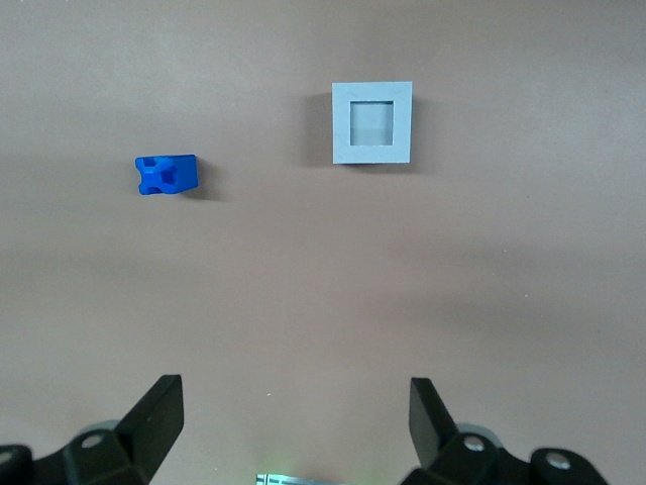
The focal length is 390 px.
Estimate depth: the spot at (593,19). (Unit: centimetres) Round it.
48 cm
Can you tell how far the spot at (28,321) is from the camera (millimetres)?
615 mm
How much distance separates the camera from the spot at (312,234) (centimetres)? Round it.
56 cm
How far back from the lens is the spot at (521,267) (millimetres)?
565 mm
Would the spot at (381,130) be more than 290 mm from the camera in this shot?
Yep
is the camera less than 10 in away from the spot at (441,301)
Nope
